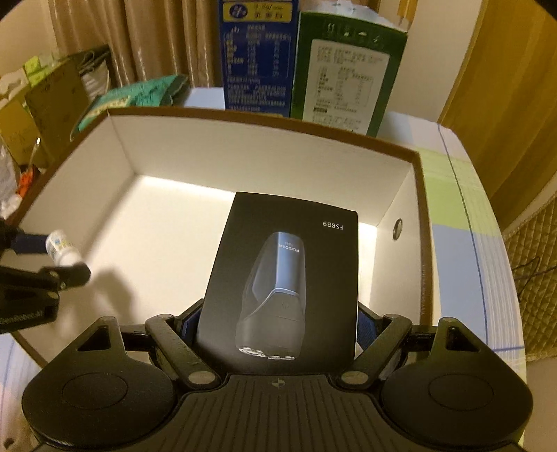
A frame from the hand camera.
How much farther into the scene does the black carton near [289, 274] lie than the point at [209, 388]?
55 millimeters

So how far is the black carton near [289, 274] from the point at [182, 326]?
49 millimeters

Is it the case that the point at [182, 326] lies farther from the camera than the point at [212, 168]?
nope

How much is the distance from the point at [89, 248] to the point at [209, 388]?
283 millimeters

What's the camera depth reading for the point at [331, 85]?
272 millimeters

